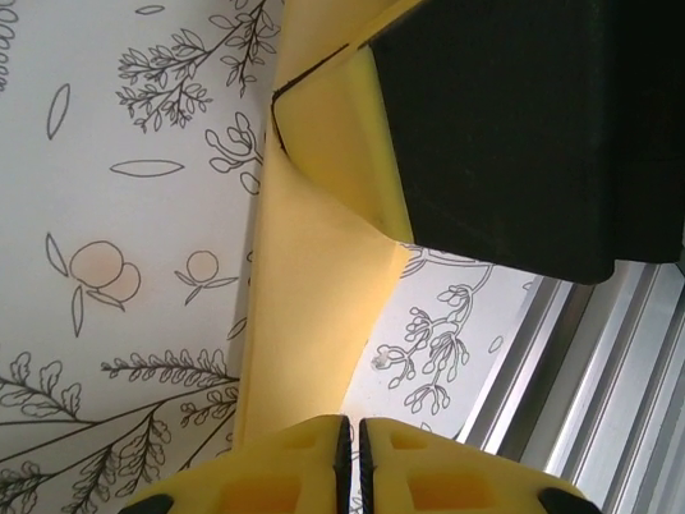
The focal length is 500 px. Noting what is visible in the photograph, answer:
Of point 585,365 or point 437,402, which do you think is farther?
point 585,365

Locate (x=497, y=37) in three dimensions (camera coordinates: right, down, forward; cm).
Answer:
(2.1, -2.9, 6.6)

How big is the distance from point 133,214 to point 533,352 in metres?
0.147

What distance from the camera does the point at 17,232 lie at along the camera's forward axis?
90 mm

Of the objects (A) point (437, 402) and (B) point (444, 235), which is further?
(A) point (437, 402)

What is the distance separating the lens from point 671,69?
69 mm

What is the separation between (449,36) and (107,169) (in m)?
0.069

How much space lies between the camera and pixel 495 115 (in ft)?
0.235

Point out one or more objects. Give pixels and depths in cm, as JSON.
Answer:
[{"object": "rail", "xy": [598, 371], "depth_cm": 18.2}, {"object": "paper", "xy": [311, 294], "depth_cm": 11.9}]

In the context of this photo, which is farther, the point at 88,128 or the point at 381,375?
the point at 381,375

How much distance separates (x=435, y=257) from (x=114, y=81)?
9.0 cm

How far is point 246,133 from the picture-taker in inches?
4.42

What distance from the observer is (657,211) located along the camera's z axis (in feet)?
0.259

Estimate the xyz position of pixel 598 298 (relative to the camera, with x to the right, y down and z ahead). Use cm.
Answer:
(10.0, 1.6, 19.2)

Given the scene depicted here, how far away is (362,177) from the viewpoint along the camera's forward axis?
8.9 centimetres

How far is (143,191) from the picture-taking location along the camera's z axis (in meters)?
0.101

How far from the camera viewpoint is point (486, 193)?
7.9 centimetres

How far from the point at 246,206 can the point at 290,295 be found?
2.3 cm
